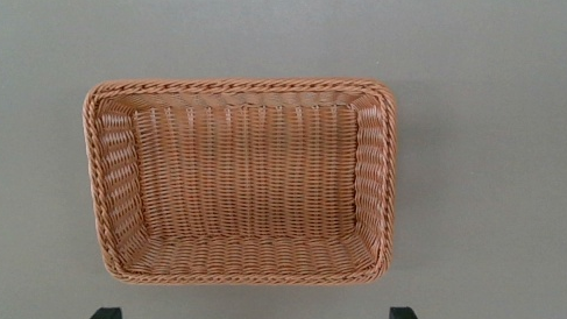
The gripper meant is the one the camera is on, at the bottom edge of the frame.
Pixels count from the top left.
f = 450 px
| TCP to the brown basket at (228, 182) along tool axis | 399 mm |
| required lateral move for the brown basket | left |
